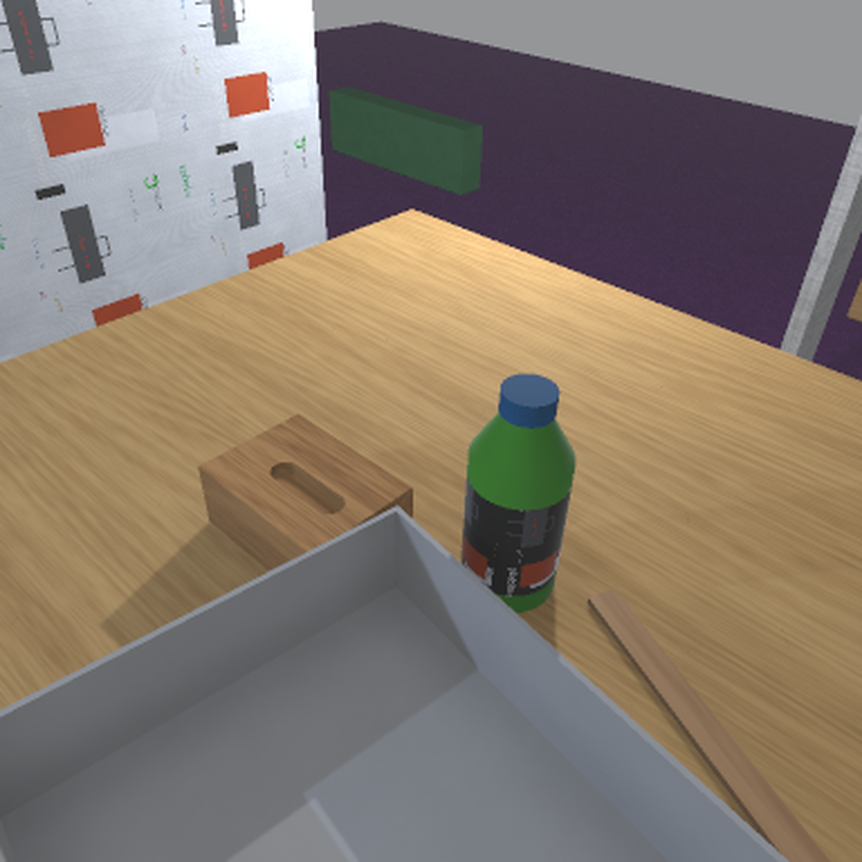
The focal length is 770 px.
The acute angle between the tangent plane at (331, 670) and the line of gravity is 90 degrees.
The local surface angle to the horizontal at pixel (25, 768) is 90 degrees.
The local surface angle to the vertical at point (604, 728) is 0 degrees.
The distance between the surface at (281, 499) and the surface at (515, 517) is 6 inches.
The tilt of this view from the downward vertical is 53 degrees.
